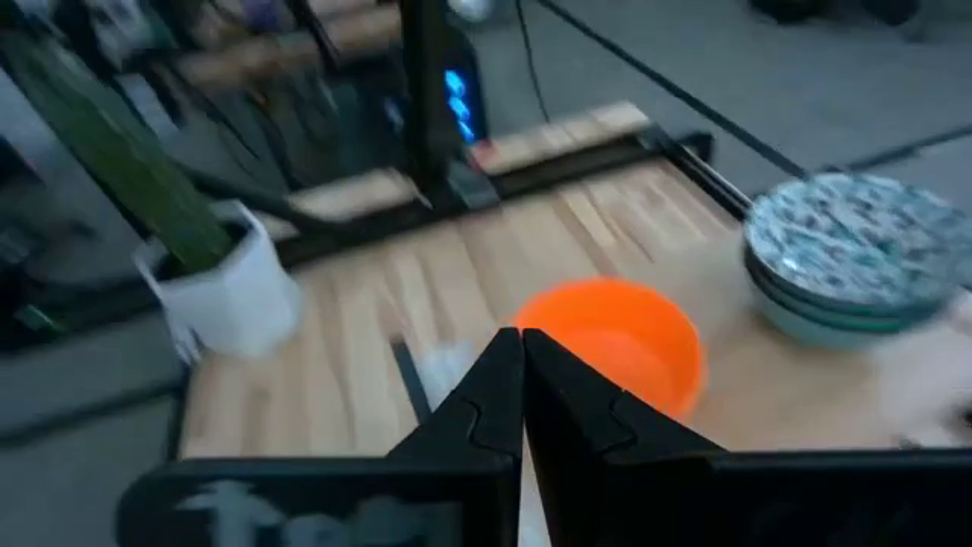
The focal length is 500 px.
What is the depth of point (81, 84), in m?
0.418
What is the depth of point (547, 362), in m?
0.088
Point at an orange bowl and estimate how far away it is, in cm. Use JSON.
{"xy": [617, 342], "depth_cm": 35.5}
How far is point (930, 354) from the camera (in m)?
0.333
